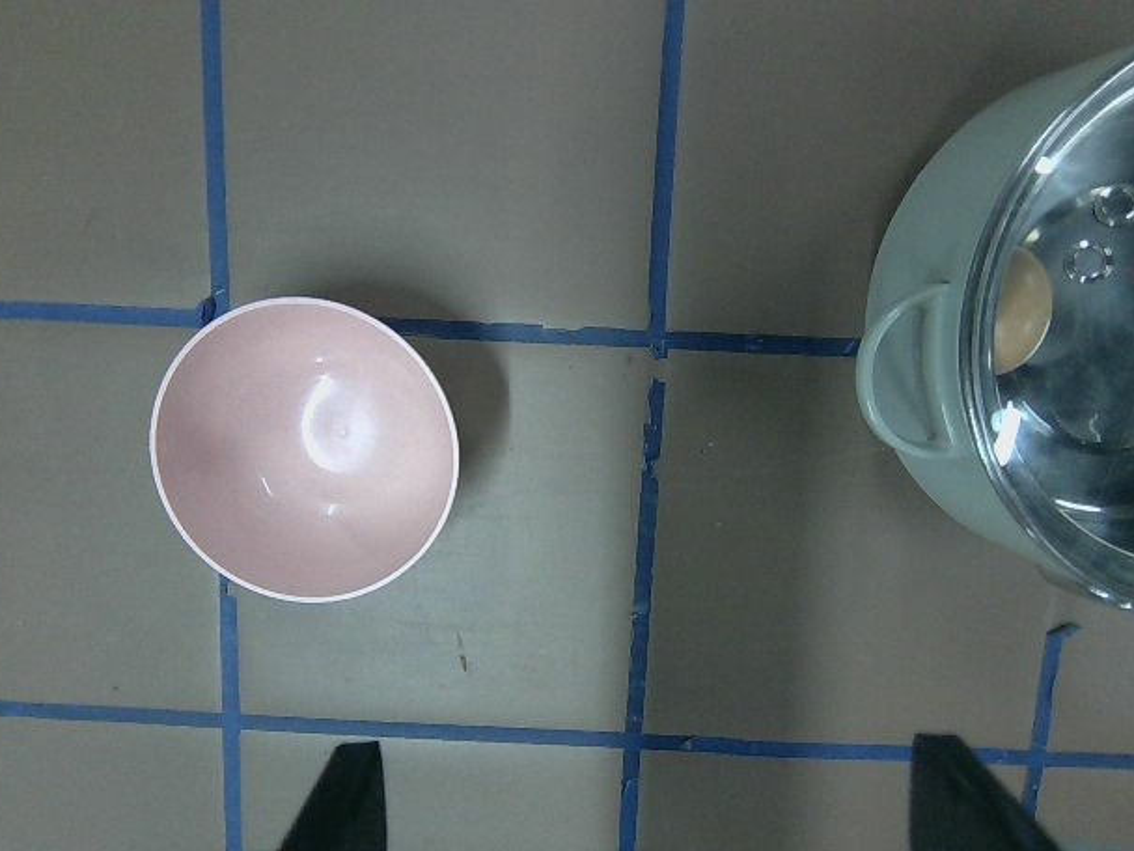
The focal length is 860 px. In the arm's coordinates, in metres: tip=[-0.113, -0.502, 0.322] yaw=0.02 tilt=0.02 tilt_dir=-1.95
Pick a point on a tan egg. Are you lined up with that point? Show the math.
Tan egg: at (1026, 297)
Where the gripper would land: (605, 477)
Gap right in the image ~ 0.192 m
Gap up in the image ~ 0.090 m
Image right, in the arm's axes = (cos(yaw), sin(yaw)) = (cos(0.02), sin(0.02)) = (1.000, 0.020)
Image up, in the arm's axes = (-sin(yaw), cos(yaw)) = (-0.020, 1.000)
Move = gap right * image right + gap up * image up = 0.192 * (1.000, 0.020) + 0.090 * (-0.020, 1.000) = (0.190, 0.094) m
Target = tip + move = (-0.113, -0.502) + (0.190, 0.094) = (0.077, -0.408) m
Length of the move = sqrt(0.190**2 + 0.094**2) = 0.212 m
Lined up (within 0.02 m)? 0.212 >= 0.02, so no
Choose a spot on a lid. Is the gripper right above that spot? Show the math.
Lid: at (1064, 327)
Where the gripper would land: (605, 477)
Gap right in the image ~ 0.229 m
Gap up in the image ~ 0.076 m
Image right, in the arm's axes = (cos(yaw), sin(yaw)) = (cos(0.02), sin(0.02)) = (1.000, 0.020)
Image up, in the arm's axes = (-sin(yaw), cos(yaw)) = (-0.020, 1.000)
Move = gap right * image right + gap up * image up = 0.229 * (1.000, 0.020) + 0.076 * (-0.020, 1.000) = (0.227, 0.081) m
Target = tip + move = (-0.113, -0.502) + (0.227, 0.081) = (0.114, -0.421) m
Length of the move = sqrt(0.227**2 + 0.081**2) = 0.241 m
Lined up (within 0.02 m)? 0.241 >= 0.02, so no
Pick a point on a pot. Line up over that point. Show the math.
Pot: at (1047, 428)
Where the gripper would land: (605, 477)
Gap right in the image ~ 0.223 m
Gap up in the image ~ 0.027 m
Image right, in the arm's axes = (cos(yaw), sin(yaw)) = (cos(0.02), sin(0.02)) = (1.000, 0.020)
Image up, in the arm's axes = (-sin(yaw), cos(yaw)) = (-0.020, 1.000)
Move = gap right * image right + gap up * image up = 0.223 * (1.000, 0.020) + 0.027 * (-0.020, 1.000) = (0.222, 0.031) m
Target = tip + move = (-0.113, -0.502) + (0.222, 0.031) = (0.109, -0.471) m
Length of the move = sqrt(0.222**2 + 0.031**2) = 0.224 m
Lined up before moving (within 0.02 m)? 0.224 >= 0.02, so no
